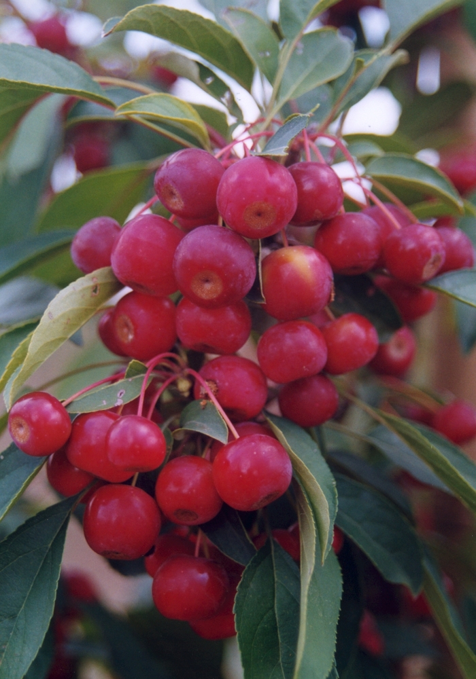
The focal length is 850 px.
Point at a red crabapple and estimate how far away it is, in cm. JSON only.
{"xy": [257, 197], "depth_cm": 21.5}
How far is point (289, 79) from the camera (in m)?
0.267
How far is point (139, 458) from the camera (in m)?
0.213
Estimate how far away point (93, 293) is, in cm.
24.5
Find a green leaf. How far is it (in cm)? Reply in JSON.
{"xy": [310, 476], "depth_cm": 21.7}
